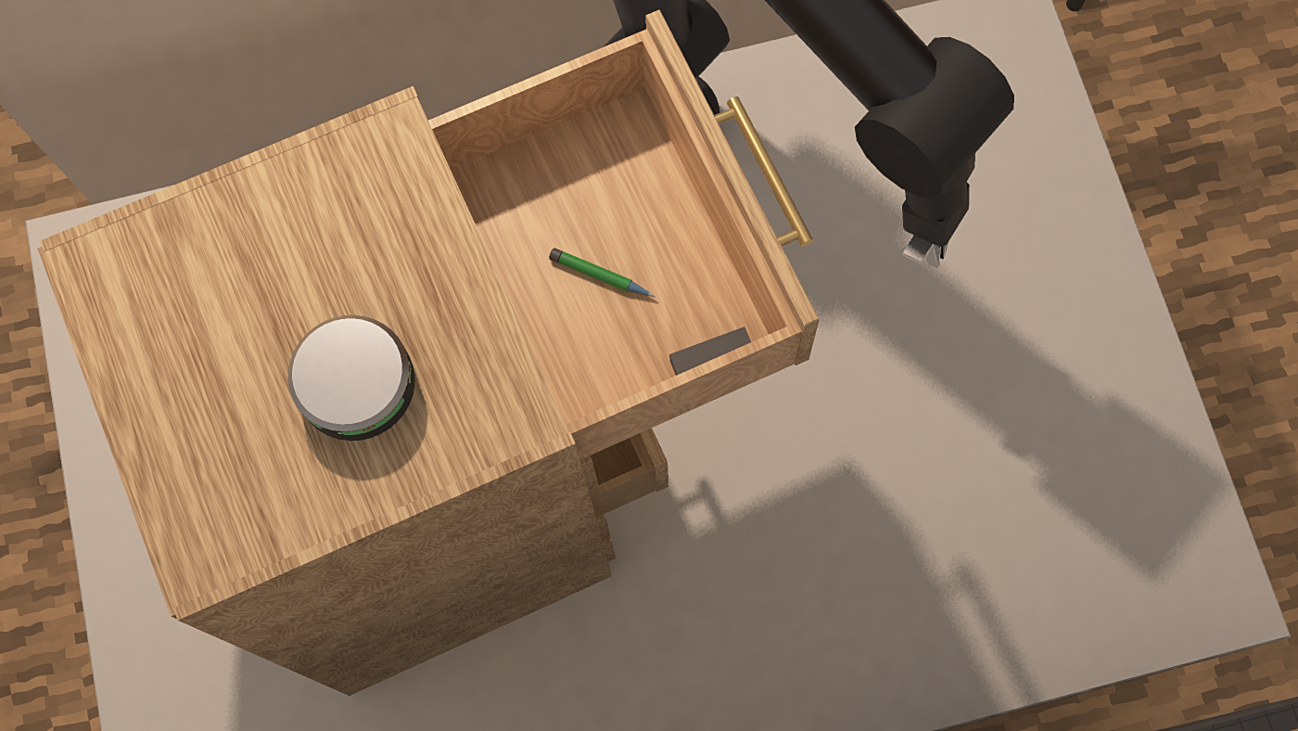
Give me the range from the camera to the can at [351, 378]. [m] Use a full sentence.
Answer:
From where the picture was taken, the can at [351, 378] is about 1.09 meters away.
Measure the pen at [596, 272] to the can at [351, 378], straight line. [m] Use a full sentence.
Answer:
The real-world distance between the pen at [596, 272] and the can at [351, 378] is approximately 0.25 meters.
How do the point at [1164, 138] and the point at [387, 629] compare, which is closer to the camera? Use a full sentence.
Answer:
Checking the point at [1164, 138] against the point at [387, 629], the one with less depth is the point at [387, 629].
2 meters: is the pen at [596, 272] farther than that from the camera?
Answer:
No.
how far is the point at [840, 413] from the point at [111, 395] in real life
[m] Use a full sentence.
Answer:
The point at [840, 413] lies at a distance from the point at [111, 395] of about 0.83 meters.
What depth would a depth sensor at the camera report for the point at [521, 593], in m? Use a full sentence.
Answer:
From the lens, the point at [521, 593] is about 1.53 meters away.
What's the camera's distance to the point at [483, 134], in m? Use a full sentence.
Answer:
As far as I can tell, the point at [483, 134] is 1.26 meters from the camera.
